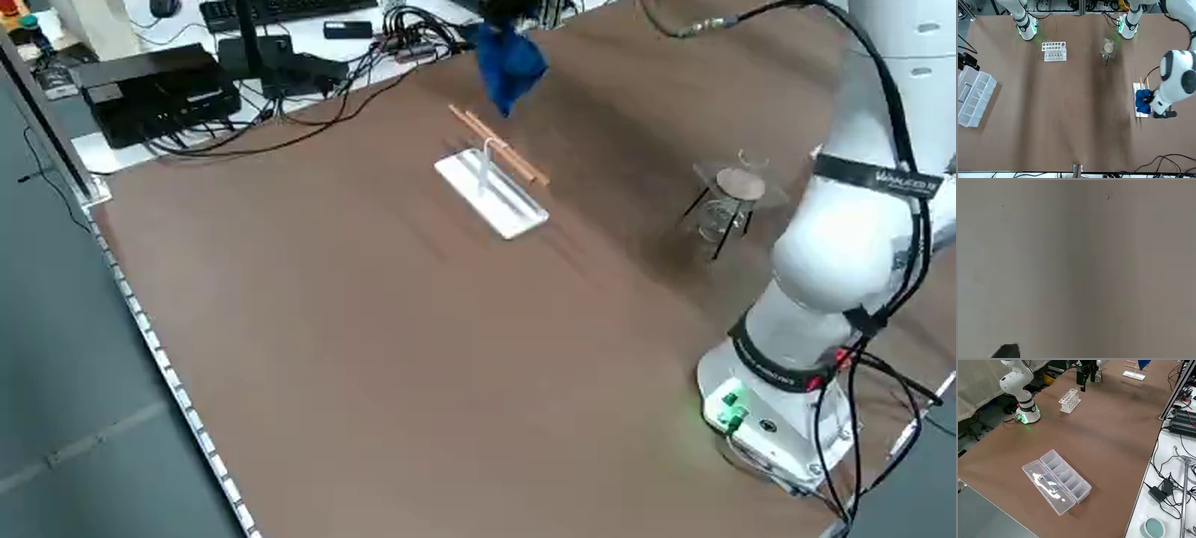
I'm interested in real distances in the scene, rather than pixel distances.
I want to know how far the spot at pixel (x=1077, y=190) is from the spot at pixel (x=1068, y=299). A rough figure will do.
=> 20 cm.
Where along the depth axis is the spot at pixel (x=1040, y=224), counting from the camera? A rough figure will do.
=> 63 cm.
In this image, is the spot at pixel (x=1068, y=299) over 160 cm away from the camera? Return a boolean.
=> False
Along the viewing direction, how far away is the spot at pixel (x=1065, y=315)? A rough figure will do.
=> 66 cm.
